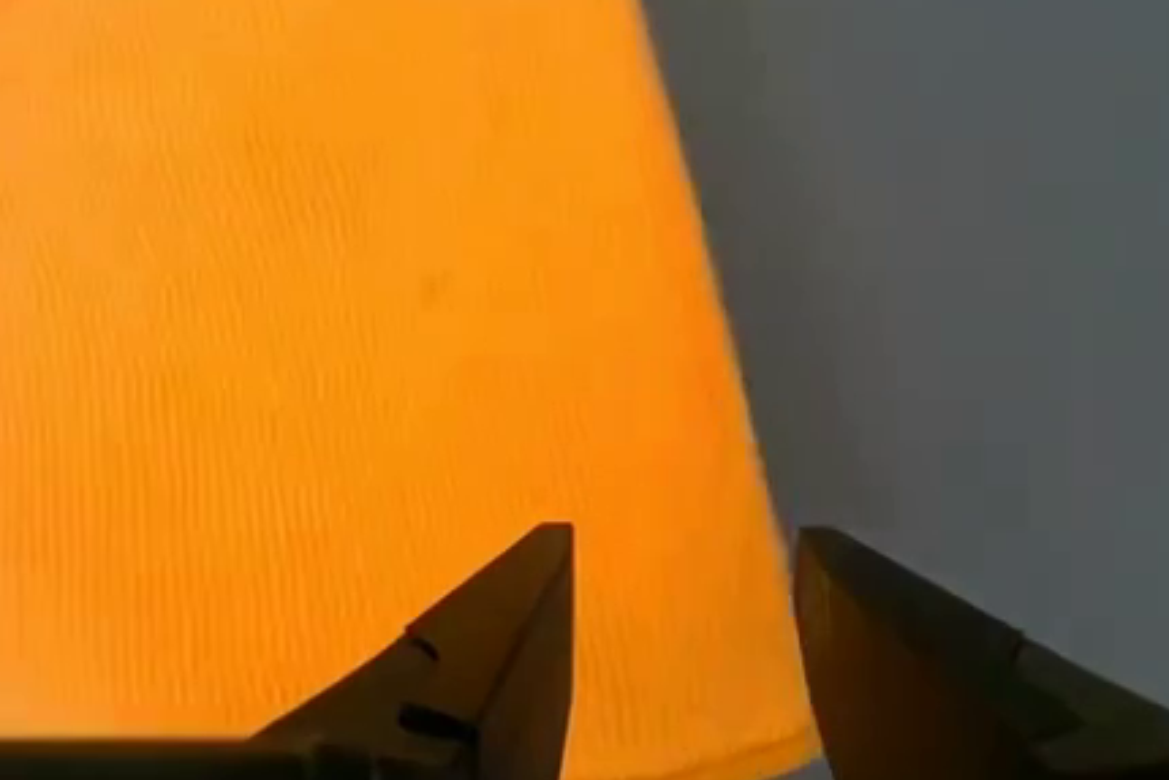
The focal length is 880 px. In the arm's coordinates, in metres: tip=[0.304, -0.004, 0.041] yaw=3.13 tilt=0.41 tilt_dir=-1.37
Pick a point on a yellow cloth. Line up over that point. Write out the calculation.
Yellow cloth: pixel (232, 188)
Spot straight below the gripper: (677, 536)
Gap right in the picture ~ -0.076 m
Gap up in the picture ~ 0.059 m
Picture right, in the arm's axes = (cos(yaw), sin(yaw)) = (cos(3.13), sin(3.13)) = (-1.000, 0.012)
Picture up, in the arm's axes = (-sin(yaw), cos(yaw)) = (-0.012, -1.000)
Move = gap right * picture right + gap up * picture up = -0.076 * (-1.000, 0.012) + 0.059 * (-0.012, -1.000) = (0.075, -0.060) m
Target = tip + move = (0.304, -0.004) + (0.075, -0.060) = (0.379, -0.064) m
Distance to move = sqrt(0.075**2 + (-0.060)**2) = 0.096 m
Lined up before the move (within 0.02 m)? 0.096 >= 0.02, so no
